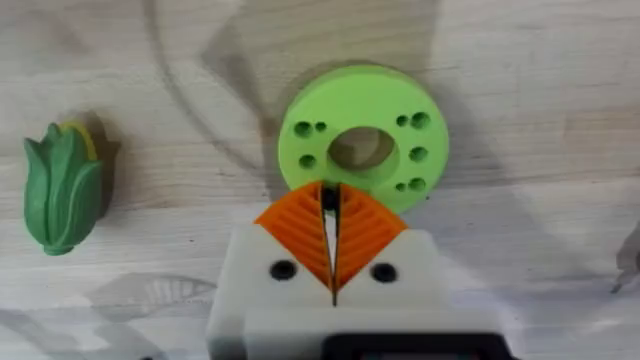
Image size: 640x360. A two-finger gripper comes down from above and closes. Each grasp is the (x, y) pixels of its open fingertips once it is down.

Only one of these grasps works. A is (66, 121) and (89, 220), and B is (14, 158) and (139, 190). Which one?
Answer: B

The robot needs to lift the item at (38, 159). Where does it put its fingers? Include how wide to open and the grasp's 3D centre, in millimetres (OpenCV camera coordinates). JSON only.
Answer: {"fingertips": [[26, 166], [126, 198]], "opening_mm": 56, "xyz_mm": [-147, 5, 217]}

